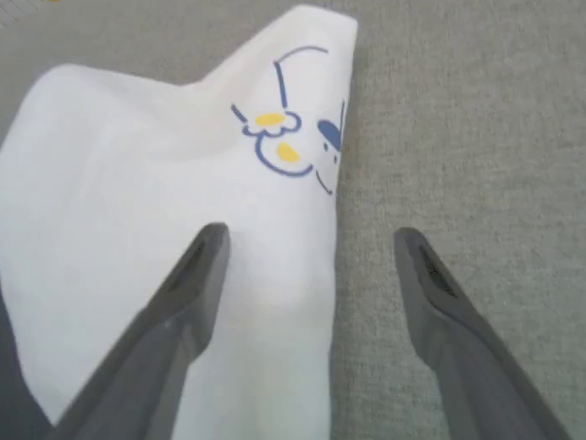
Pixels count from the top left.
the spot at (369, 420) distance from lens ... 12.3 cm
the spot at (465, 16) distance to camera ... 16.1 cm
estimated depth of the spot at (485, 107) ... 14.1 cm
the spot at (581, 74)-the spot at (167, 74) closer to camera ... The spot at (581, 74)
deeper object, the spot at (150, 385) vs the spot at (320, 86) ... The spot at (320, 86)
direct distance the spot at (167, 74)–the spot at (465, 16) ... 15.7 cm
